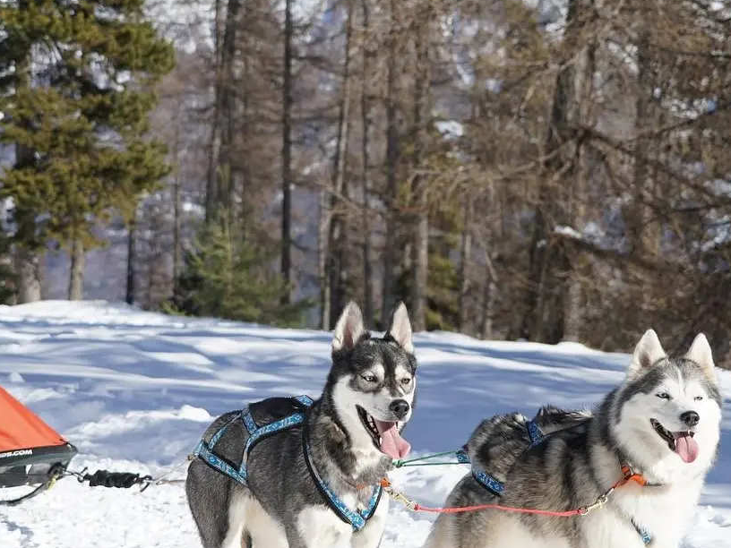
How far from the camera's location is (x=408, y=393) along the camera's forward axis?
3713 mm

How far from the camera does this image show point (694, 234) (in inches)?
505

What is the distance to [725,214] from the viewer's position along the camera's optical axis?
1226cm

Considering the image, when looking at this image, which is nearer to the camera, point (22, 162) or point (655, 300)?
point (655, 300)

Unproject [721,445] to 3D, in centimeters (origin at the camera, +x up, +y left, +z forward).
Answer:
(-148, -307, 839)

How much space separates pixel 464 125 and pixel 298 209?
123 ft

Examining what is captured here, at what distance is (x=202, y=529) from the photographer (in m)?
4.21

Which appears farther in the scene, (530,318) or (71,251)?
(71,251)

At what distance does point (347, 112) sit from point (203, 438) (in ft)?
93.9

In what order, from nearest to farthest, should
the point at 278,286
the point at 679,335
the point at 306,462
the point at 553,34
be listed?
the point at 306,462 < the point at 679,335 < the point at 553,34 < the point at 278,286

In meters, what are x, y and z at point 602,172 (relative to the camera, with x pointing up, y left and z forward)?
(1.69, -3.94, 16.26)

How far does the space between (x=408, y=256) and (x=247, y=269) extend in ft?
20.4

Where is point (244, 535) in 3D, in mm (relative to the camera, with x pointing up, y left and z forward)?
(-1144, 529, 4240)

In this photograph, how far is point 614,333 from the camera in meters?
15.3

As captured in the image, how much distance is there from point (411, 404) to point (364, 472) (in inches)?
13.3

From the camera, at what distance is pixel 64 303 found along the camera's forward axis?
2321 cm

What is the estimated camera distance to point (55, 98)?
26.2 metres

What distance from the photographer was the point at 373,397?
363 cm

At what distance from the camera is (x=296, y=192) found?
4789 centimetres

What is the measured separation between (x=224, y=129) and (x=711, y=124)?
847 inches

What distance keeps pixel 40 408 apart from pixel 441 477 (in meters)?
4.35

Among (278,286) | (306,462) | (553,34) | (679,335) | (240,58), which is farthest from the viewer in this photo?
(240,58)

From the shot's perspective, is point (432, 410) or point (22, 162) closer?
point (432, 410)
